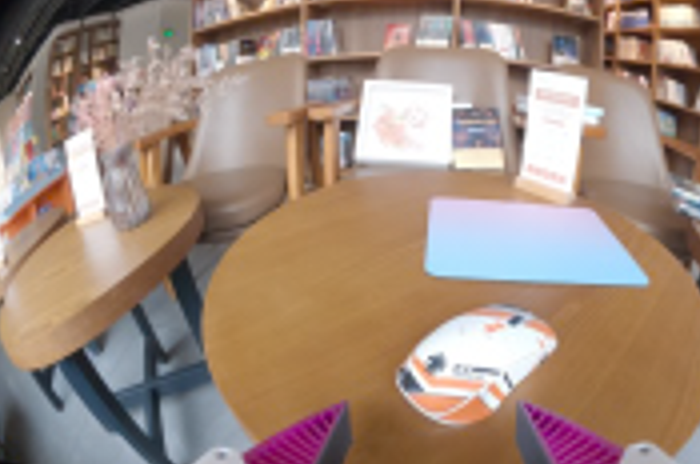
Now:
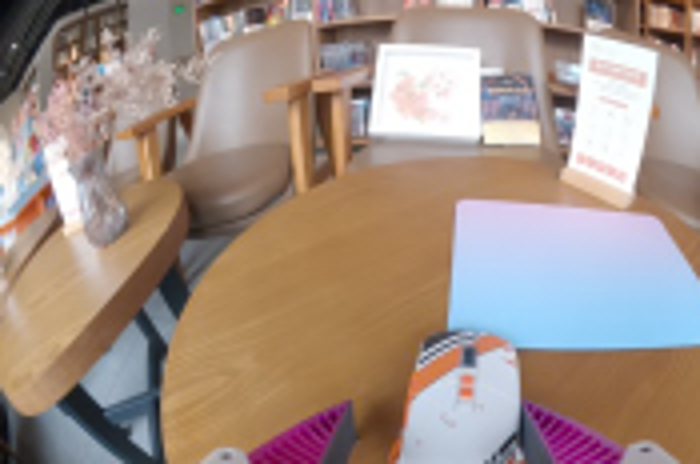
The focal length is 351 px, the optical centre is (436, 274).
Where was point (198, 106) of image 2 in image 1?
[197, 127]
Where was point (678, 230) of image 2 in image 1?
[612, 218]
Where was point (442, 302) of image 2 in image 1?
[420, 255]
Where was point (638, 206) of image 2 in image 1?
[577, 203]
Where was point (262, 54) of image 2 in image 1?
[260, 80]
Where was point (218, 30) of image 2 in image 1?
[211, 58]
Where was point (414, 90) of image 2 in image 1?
[393, 121]
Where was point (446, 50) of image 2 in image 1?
[422, 86]
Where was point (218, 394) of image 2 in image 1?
[252, 310]
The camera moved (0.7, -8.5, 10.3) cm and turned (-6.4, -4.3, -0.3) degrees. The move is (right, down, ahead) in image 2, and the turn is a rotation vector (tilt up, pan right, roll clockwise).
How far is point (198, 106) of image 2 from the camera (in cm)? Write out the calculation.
In image 1: (197, 127)
Lens distortion: too large to triangulate
Estimated depth: about 87.6 cm
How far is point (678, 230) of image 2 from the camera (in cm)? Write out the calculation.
In image 1: (612, 218)
Lens distortion: too large to triangulate
Estimated depth: about 36.9 cm
